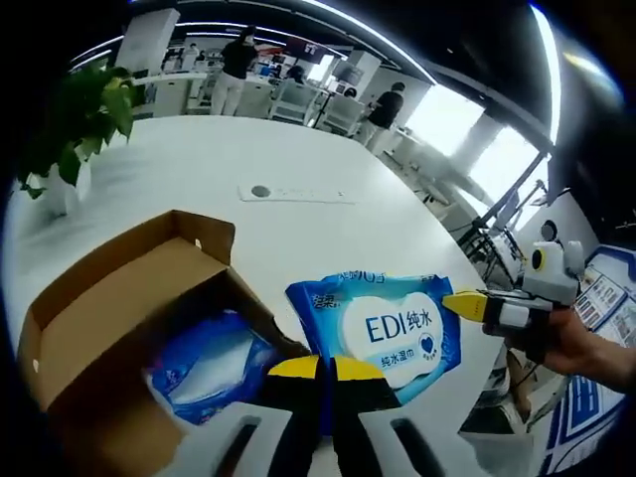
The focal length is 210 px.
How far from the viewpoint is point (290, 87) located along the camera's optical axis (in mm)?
1759

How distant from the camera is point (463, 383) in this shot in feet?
0.979

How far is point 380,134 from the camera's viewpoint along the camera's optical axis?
283.9 centimetres

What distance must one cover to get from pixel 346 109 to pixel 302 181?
2.731m

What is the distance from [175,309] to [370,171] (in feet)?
2.574

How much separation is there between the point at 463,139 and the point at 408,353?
175.41 inches

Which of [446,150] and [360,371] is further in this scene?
[446,150]

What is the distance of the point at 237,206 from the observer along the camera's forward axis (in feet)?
1.156

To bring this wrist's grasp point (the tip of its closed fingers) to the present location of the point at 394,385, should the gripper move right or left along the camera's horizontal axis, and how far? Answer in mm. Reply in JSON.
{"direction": "right", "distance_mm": 48}

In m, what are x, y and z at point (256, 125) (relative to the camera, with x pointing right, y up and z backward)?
(-0.273, 0.514, -0.659)

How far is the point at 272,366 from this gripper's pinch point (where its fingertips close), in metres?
0.078

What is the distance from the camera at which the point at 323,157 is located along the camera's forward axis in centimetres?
66.2

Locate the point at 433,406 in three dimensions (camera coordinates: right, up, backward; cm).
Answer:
(17.5, -24.4, -24.7)

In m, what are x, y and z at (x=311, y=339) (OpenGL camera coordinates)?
(-0.009, -0.044, -0.107)

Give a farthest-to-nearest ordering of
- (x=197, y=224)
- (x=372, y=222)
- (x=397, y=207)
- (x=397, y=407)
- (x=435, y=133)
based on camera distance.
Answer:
(x=435, y=133) → (x=397, y=207) → (x=372, y=222) → (x=197, y=224) → (x=397, y=407)

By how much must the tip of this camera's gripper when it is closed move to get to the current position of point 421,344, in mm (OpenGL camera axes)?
(79, -19, -23)

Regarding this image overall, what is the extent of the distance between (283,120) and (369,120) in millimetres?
1335

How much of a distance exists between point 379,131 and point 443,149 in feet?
5.209

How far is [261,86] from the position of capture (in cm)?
183.8

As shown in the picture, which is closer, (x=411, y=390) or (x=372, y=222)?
(x=411, y=390)

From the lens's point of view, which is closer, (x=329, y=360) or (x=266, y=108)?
(x=329, y=360)

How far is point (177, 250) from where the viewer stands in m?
0.201

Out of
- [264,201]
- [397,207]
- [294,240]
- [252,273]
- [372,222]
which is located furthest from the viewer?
[397,207]

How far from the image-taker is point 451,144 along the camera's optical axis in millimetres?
3144

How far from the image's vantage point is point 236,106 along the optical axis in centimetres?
180.9

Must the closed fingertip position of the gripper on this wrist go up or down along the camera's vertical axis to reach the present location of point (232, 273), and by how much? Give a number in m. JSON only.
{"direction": "up", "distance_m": 0.037}

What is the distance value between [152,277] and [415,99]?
5283mm
